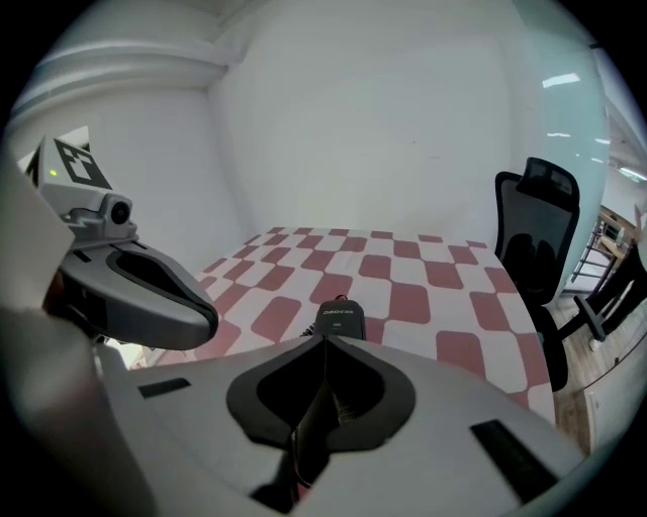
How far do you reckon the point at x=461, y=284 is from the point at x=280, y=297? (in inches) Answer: The distance is about 13.7in.
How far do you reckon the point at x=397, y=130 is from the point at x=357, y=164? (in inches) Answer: The distance is about 11.8in.
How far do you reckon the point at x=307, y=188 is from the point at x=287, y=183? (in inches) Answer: The distance is about 6.7in.
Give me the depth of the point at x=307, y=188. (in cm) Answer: 101.7cm, roughly.
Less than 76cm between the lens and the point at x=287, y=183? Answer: nope
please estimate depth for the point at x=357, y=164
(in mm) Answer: 819mm.
